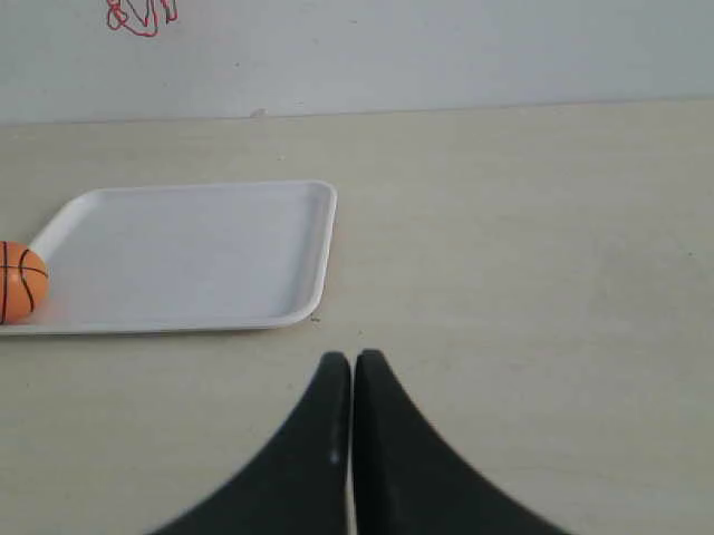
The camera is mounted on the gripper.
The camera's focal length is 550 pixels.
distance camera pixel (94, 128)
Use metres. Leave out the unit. 0.716
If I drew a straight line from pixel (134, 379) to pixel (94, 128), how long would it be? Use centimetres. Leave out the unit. 47.3
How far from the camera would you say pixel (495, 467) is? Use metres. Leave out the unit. 0.283
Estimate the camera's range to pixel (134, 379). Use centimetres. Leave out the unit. 35.6
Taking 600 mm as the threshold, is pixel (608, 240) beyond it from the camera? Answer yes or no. no
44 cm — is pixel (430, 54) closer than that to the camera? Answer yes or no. no
